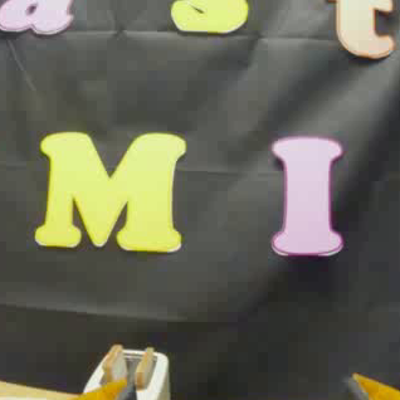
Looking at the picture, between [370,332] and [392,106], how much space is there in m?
0.659

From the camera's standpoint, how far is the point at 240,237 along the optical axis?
0.947 m

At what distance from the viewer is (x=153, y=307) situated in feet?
3.073

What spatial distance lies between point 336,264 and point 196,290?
34.4 cm

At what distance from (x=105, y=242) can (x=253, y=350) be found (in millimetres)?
469

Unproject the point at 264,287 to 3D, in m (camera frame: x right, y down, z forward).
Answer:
(0.151, 0.233, 0.929)

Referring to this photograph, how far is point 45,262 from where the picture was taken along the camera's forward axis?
94.9 centimetres

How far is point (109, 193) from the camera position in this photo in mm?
970

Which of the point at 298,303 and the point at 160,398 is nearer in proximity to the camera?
the point at 160,398

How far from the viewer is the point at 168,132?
985 mm

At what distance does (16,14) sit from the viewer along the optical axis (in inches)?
38.12

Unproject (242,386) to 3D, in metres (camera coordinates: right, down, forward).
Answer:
(0.099, 0.529, 0.916)

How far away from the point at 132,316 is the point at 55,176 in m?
0.431

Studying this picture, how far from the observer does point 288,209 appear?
0.942 meters

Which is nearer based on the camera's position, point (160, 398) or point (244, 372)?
point (160, 398)

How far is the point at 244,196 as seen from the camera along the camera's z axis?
0.957m

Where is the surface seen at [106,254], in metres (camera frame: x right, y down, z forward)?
(-0.228, 0.147, 0.956)

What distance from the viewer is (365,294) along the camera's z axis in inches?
36.15

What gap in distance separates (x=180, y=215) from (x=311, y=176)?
12.99 inches

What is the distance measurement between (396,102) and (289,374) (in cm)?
83.6
